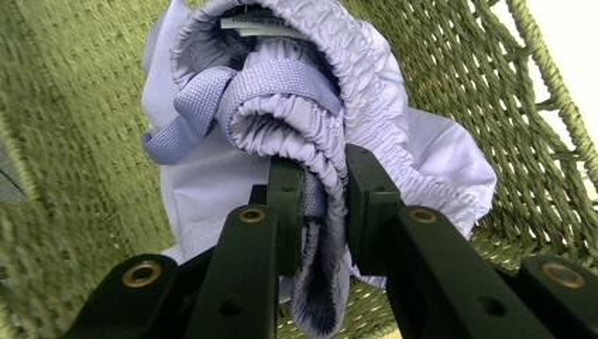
Depth to the flat woven drawstring at (233,92), please. In centimetres, please. Say it as you would aloud. -> nine centimetres
How far does the basket wall at (72,141) lie from the point of view of this shot in centimetres? Say it as you would aloud. -> twenty-two centimetres
Range to the gathered elastic waistband at (320,175) in centimetres? Say it as you would aloud. -> nine centimetres
Distance from the gathered elastic waistband at (320,175) to the flat woven drawstring at (233,92) in centimetres? Say it as you would aloud. -> four centimetres
